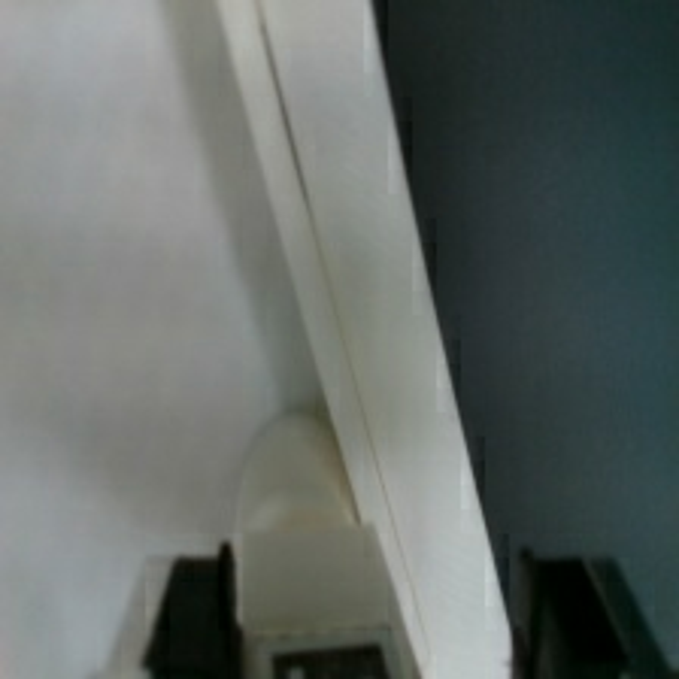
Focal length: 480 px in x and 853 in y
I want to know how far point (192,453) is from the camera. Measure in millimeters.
about 134 mm
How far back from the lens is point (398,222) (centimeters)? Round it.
about 11 cm
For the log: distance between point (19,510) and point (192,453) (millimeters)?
about 47 mm
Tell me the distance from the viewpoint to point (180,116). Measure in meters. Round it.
about 0.12 m
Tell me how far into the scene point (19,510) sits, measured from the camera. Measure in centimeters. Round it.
about 13 cm
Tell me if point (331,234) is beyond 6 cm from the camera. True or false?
true
